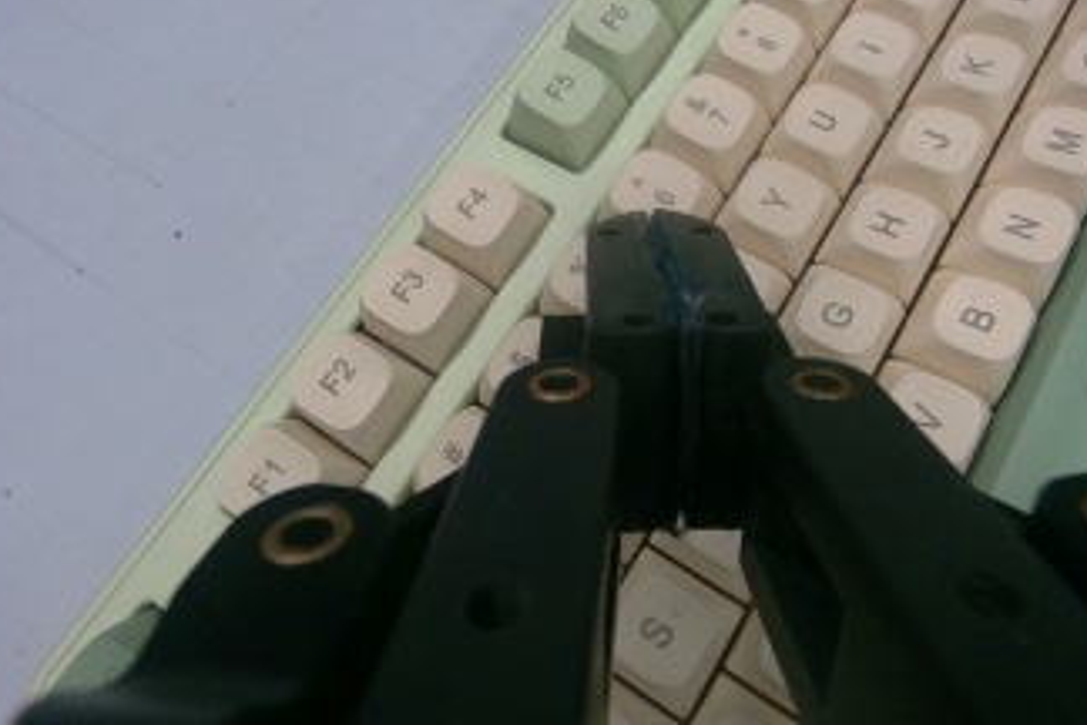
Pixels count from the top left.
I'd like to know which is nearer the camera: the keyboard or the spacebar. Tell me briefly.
The spacebar, it seems.
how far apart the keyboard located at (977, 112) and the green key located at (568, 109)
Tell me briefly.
I get 7.4 cm.
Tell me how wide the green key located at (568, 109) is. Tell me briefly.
roughly 1.8 cm
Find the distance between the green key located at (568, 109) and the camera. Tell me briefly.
Roughly 13.6 cm.
